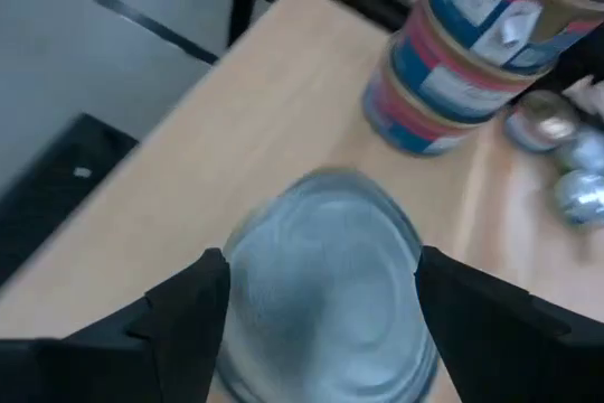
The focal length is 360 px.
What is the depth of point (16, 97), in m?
1.22
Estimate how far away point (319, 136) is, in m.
0.24
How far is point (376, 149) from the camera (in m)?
0.25
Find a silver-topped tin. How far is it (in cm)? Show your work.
Pixel: (587, 195)
Opposite edges: (574, 171), (602, 226)
Apparent size = sqrt((602 - 574)^2 + (226 - 171)^2) = 62 px
Actual size ≈ 7.8 cm
Depth = focal length * actual size / apparent size = 360 * 7.8 / 62 = 45.3 cm
